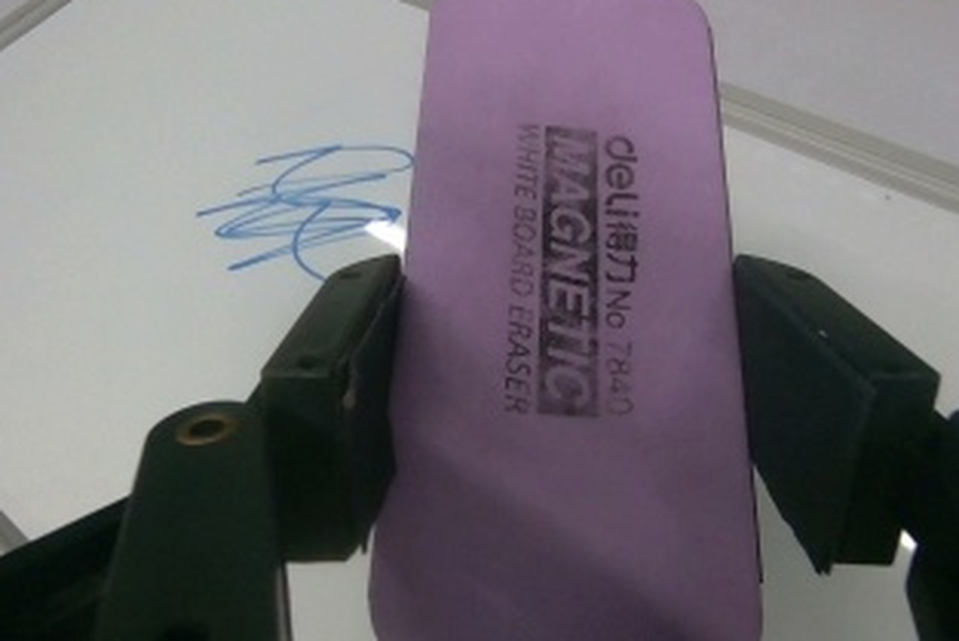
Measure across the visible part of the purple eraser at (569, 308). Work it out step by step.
Physical span ≈ 4.4 cm
Edge pixels: (402, 308), (733, 308)
Apparent span = 733 - 402 = 331 px
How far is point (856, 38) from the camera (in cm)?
26.2
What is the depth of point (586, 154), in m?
0.095
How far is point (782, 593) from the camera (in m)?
0.161
